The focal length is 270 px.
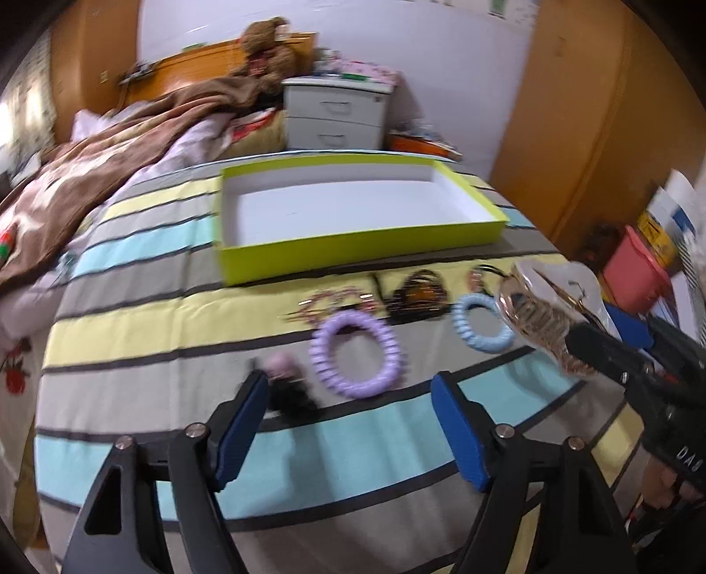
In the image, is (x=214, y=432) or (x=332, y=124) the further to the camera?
(x=332, y=124)

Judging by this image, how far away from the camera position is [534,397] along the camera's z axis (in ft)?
0.503

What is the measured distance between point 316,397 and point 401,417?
49 millimetres

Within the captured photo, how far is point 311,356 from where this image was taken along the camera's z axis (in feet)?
0.519

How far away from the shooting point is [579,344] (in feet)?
0.348

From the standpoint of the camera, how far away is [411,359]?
0.165m

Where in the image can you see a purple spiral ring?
(356, 353)

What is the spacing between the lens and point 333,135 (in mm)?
902

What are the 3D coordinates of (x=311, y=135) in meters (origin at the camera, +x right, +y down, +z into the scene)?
(-0.148, -0.660, 0.914)

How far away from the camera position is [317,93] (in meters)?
0.774

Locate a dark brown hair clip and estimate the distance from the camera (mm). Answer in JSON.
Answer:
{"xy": [419, 296], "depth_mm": 190}

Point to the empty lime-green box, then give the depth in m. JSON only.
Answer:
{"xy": [353, 256], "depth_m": 0.206}

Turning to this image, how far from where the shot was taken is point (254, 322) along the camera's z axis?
0.168 m

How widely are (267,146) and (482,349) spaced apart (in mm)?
1004

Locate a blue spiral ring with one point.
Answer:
(481,322)

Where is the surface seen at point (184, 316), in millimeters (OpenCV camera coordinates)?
(-113, 9, 162)

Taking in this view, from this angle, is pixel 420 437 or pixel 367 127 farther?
pixel 367 127

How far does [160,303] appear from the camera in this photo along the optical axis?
165mm

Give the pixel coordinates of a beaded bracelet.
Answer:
(336, 300)

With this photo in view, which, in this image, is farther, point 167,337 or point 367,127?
point 367,127

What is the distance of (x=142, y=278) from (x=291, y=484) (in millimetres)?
192
